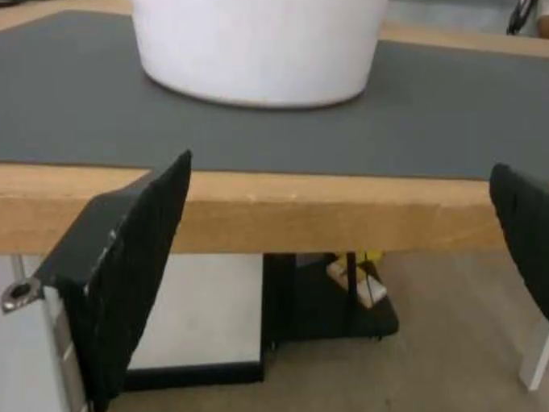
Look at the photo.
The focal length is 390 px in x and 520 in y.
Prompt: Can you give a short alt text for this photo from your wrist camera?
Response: A robot gripper's view of a white container on a wooden-edged table with a dark grey top.

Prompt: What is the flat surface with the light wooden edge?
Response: It is a table or workbench.

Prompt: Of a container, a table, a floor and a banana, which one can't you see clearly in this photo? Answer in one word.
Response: Banana

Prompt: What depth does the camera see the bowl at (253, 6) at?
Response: 24.6 centimeters

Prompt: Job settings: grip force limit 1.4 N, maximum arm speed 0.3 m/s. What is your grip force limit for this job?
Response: My grip force limit is 1.4 N.

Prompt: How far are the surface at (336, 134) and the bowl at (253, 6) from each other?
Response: 8.4 centimeters

